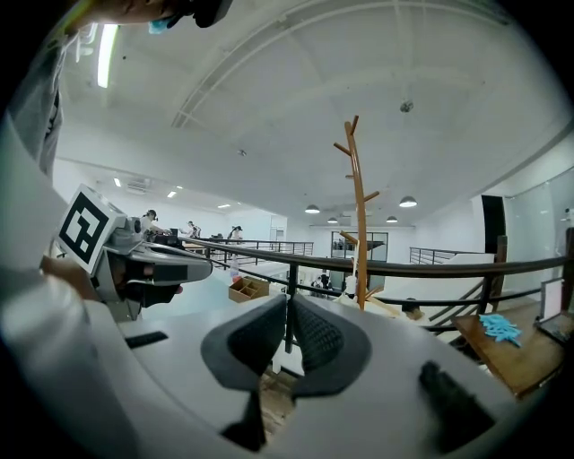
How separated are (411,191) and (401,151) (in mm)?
2292

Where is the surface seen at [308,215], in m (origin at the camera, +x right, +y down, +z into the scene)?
(1.093, -0.738, 7.265)

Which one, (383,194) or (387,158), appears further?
(383,194)

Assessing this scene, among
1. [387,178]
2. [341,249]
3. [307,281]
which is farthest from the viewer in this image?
[307,281]

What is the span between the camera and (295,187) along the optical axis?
537.7cm

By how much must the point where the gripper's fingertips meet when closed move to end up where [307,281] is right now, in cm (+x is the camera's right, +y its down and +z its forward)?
(127.2, 359.6, 884.0)

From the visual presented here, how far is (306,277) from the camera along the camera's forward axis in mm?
9016

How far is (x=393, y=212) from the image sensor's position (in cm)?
524.9

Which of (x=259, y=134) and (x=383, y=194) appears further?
(x=383, y=194)

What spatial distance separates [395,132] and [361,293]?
3622mm

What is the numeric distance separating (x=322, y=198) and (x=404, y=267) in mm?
5748

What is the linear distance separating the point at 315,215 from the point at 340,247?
2.23 meters

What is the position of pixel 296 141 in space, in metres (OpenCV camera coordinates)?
(0.191, -2.221, 3.060)

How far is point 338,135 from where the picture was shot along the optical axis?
2.72 metres

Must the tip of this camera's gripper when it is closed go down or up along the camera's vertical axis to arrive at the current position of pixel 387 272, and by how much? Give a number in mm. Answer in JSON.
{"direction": "down", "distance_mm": 203}

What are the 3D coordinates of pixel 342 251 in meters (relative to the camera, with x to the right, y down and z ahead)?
(2.874, 1.204, 6.972)

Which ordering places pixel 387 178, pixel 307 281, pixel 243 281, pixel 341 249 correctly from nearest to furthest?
pixel 243 281 → pixel 387 178 → pixel 341 249 → pixel 307 281

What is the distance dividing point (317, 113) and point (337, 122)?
0.48 meters

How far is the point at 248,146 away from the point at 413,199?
15.641ft

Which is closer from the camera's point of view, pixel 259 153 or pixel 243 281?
pixel 243 281

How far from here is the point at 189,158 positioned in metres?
2.65

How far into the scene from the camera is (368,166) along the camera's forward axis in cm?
350.1

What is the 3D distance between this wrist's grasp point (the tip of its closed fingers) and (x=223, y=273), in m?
1.29

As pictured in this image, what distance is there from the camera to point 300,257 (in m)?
1.01

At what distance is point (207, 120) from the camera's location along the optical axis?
88.18 inches

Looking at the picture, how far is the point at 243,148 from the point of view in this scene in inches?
130.44

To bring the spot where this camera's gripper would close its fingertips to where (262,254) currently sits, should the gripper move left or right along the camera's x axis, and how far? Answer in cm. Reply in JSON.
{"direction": "left", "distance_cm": 23.1}
